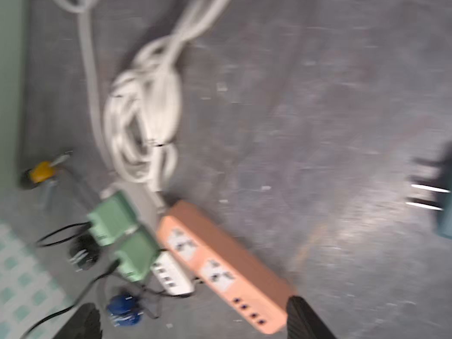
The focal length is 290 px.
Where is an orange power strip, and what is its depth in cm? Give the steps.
Location: (246, 284)
Opposite edges: (210, 286), (244, 247)
Size in pixels = sqrt((244 - 210)^2 + (286 - 247)^2) = 52 px
Actual size: about 5.7 cm
Distance = focal length * actual size / size in pixels = 290 * 5.7 / 52 = 31.8 cm
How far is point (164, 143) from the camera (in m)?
0.262
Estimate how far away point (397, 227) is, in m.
0.219
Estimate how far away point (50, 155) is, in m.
0.476
